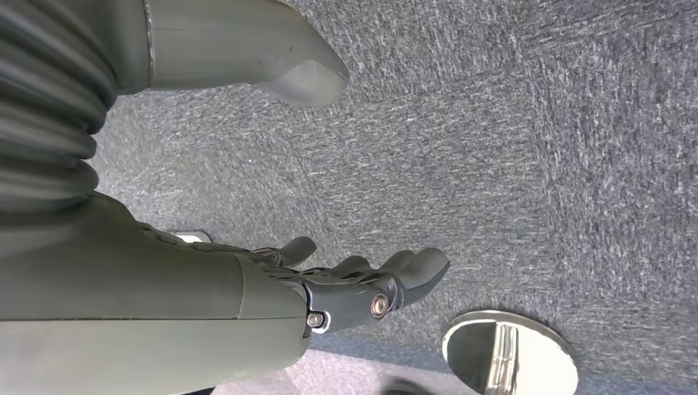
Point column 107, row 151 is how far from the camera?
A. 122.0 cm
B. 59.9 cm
A
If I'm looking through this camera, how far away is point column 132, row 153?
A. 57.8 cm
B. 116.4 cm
B
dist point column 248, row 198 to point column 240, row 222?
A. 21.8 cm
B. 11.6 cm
B
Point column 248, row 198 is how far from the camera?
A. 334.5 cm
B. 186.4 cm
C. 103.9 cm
C
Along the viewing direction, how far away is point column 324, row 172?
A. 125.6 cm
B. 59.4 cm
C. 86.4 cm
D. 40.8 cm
C
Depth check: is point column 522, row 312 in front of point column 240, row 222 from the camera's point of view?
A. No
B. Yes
B
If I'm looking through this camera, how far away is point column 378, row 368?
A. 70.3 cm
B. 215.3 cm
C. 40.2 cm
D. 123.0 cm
D
